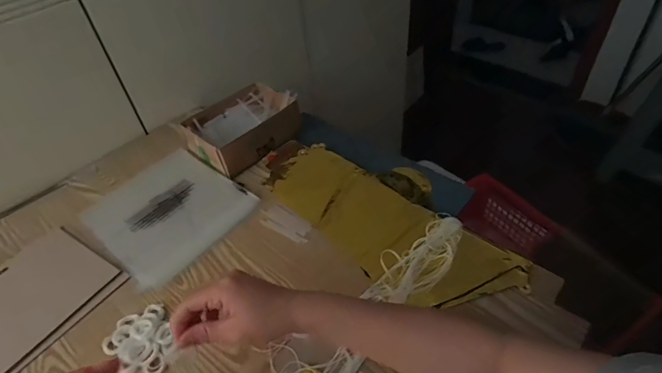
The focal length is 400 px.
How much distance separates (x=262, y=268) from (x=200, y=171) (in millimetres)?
247

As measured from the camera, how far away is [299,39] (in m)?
1.046

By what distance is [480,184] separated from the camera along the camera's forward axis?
1.077 meters

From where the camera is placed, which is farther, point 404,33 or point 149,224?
point 404,33

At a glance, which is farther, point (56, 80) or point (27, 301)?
point (56, 80)

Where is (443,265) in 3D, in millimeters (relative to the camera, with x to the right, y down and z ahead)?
(155, 108, 547)

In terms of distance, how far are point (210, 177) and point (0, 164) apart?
31.3 centimetres

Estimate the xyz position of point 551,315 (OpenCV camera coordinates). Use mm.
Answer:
(269, 157, 482)

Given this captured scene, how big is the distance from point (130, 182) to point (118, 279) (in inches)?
8.59

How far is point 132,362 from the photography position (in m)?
0.465

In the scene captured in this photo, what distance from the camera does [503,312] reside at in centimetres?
49.3

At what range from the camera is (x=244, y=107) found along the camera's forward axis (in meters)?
0.776

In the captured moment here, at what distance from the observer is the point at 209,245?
1.955 feet

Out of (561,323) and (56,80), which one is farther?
(56,80)

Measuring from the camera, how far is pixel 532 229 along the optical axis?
1.022 metres

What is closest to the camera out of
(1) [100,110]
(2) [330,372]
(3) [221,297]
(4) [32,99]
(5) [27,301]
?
(3) [221,297]

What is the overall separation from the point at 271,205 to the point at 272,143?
0.150m

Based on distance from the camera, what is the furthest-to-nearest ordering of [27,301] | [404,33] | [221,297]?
1. [404,33]
2. [27,301]
3. [221,297]

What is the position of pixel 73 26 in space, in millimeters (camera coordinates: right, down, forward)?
(-418, -260, 642)

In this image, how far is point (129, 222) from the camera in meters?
0.644

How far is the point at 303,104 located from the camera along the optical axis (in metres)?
1.243

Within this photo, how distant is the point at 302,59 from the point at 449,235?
0.703 m

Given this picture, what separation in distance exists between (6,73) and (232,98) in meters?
0.349
